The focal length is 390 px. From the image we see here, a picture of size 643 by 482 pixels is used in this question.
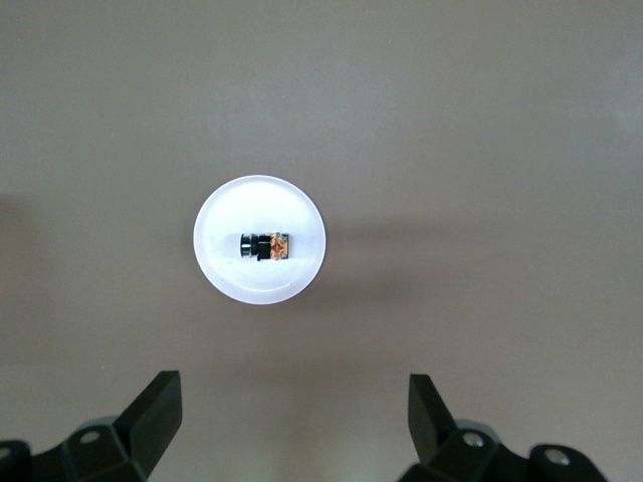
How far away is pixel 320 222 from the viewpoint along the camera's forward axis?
0.547 m

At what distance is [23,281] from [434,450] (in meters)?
0.654

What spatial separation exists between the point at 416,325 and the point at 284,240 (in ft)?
0.789

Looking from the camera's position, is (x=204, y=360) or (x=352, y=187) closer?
(x=352, y=187)

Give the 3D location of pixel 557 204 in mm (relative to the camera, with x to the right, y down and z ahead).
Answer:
(340, -56, 563)

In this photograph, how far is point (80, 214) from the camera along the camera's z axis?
0.549 meters

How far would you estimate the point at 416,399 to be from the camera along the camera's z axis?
0.442 feet

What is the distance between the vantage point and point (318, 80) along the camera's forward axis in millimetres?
523

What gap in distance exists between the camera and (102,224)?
21.74 inches

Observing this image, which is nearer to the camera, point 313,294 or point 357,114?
point 357,114

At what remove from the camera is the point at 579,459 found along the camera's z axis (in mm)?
94

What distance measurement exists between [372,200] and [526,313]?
0.300 m

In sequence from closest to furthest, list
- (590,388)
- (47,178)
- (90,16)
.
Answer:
(90,16) → (47,178) → (590,388)

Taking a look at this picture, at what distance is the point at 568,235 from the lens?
573mm

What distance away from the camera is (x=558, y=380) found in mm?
617

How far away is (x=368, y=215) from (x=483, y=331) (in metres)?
0.258

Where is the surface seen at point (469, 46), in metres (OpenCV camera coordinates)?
(0.196, -0.264, 0.520)

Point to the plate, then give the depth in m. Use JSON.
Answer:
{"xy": [226, 261], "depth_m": 0.561}
